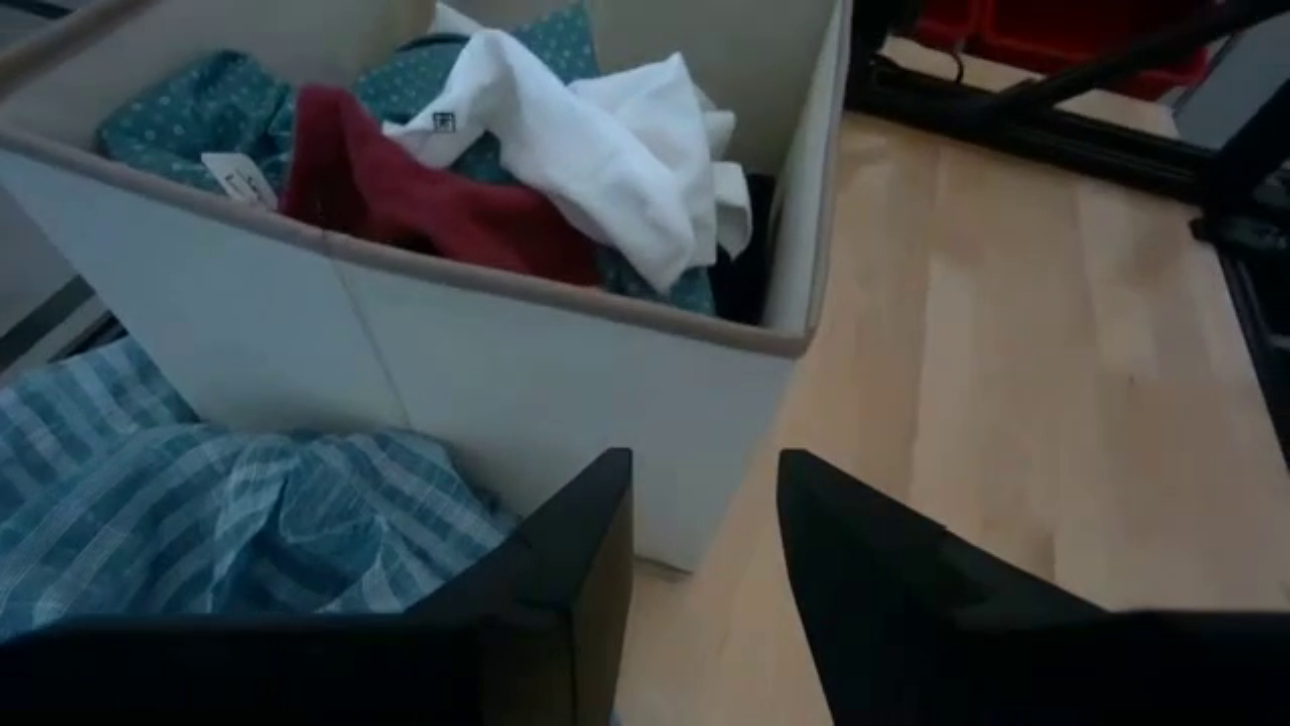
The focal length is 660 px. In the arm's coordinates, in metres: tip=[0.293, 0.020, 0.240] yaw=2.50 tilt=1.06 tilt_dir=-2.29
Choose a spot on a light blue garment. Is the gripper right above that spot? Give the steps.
Light blue garment: at (222, 535)
Where the gripper would land: below the picture
Error right in the picture ≈ -0.149 m
Error up in the picture ≈ 0.051 m
Picture right, in the arm's axes = (cos(yaw), sin(yaw)) = (cos(2.50), sin(2.50)) = (-0.801, 0.598)
Picture up, in the arm's axes = (-sin(yaw), cos(yaw)) = (-0.598, -0.801)
Move = error right × picture right + error up × picture up = -0.149 × (-0.801, 0.598) + 0.051 × (-0.598, -0.801) = (0.089, -0.130) m
Target = tip + move = (0.293, 0.020) + (0.089, -0.130) = (0.382, -0.110) m
Distance to move = √(0.089² + (-0.130)²) = 0.158 m
Lined up (within 0.02 m)? 0.158 ≥ 0.02, so no
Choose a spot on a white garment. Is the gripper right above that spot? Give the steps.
White garment: at (585, 140)
Where the gripper would land: below the picture
Error right in the picture ≈ -0.030 m
Error up in the picture ≈ 0.175 m
Picture right, in the arm's axes = (cos(yaw), sin(yaw)) = (cos(2.50), sin(2.50)) = (-0.801, 0.598)
Picture up, in the arm's axes = (-sin(yaw), cos(yaw)) = (-0.598, -0.801)
Move = error right × picture right + error up × picture up = -0.030 × (-0.801, 0.598) + 0.175 × (-0.598, -0.801) = (-0.081, -0.158) m
Target = tip + move = (0.293, 0.020) + (-0.081, -0.158) = (0.212, -0.138) m
Distance to move = √((-0.081)² + (-0.158)²) = 0.178 m
Lined up (within 0.02 m)? 0.178 ≥ 0.02, so no
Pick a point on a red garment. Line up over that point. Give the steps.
Red garment: at (394, 192)
Where the gripper would land: below the picture
Error right in the picture ≈ -0.094 m
Error up in the picture ≈ 0.139 m
Picture right, in the arm's axes = (cos(yaw), sin(yaw)) = (cos(2.50), sin(2.50)) = (-0.801, 0.598)
Picture up, in the arm's axes = (-sin(yaw), cos(yaw)) = (-0.598, -0.801)
Move = error right × picture right + error up × picture up = -0.094 × (-0.801, 0.598) + 0.139 × (-0.598, -0.801) = (-0.008, -0.168) m
Target = tip + move = (0.293, 0.020) + (-0.008, -0.168) = (0.285, -0.148) m
Distance to move = √((-0.008)² + (-0.168)²) = 0.168 m
Lined up already (within 0.02 m)? 0.168 ≥ 0.02, so no
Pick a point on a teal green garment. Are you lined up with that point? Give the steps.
Teal green garment: at (202, 111)
Where the gripper would land: below the picture
Error right in the picture ≈ -0.190 m
Error up in the picture ≈ 0.200 m
Picture right, in the arm's axes = (cos(yaw), sin(yaw)) = (cos(2.50), sin(2.50)) = (-0.801, 0.598)
Picture up, in the arm's axes = (-sin(yaw), cos(yaw)) = (-0.598, -0.801)
Move = error right × picture right + error up × picture up = -0.190 × (-0.801, 0.598) + 0.200 × (-0.598, -0.801) = (0.033, -0.274) m
Target = tip + move = (0.293, 0.020) + (0.033, -0.274) = (0.326, -0.254) m
Distance to move = √(0.033² + (-0.274)²) = 0.276 m
Lined up (within 0.02 m)? 0.276 ≥ 0.02, so no
